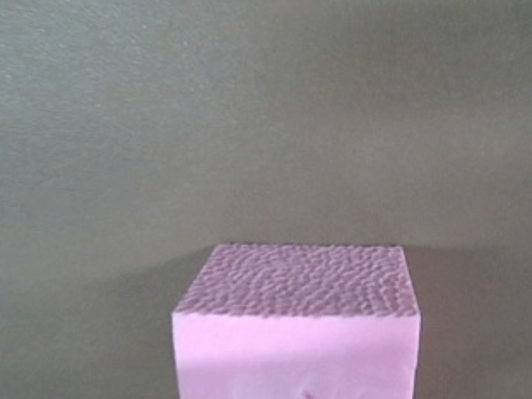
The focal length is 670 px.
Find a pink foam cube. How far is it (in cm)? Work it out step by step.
Position in the image: (296, 382)
Edge pixels: (179, 385), (413, 388)
Size in pixels = sqrt((413 - 179)^2 + (388 - 385)^2) = 234 px
Physical size ≈ 5.9 cm
Distance from the camera = focal length * physical size / size in pixels = 670 * 5.9 / 234 = 16.9 cm
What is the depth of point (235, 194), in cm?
21.4
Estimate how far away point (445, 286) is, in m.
0.225
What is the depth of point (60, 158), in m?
0.209
